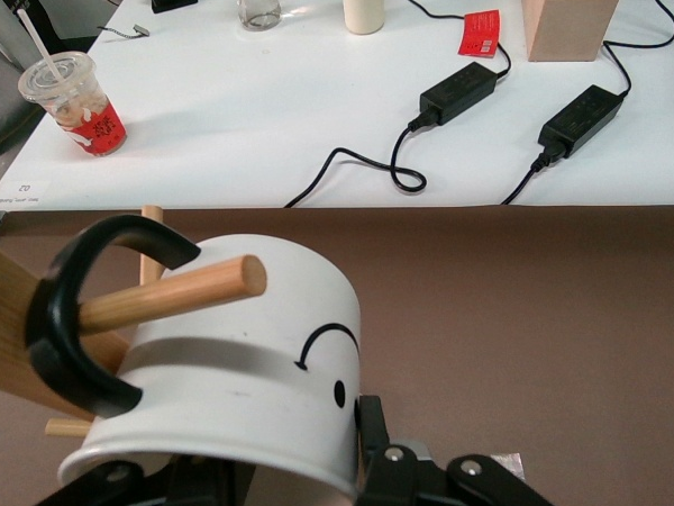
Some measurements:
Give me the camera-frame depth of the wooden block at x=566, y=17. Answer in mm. 603 millimetres.
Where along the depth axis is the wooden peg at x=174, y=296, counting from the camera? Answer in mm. Maybe 105 millimetres.
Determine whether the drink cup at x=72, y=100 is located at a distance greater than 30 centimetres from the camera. yes
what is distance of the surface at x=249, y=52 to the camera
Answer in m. Close to 0.761 metres.
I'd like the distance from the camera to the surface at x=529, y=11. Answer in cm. 68.0 centimetres.
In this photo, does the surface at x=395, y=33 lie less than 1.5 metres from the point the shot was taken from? yes
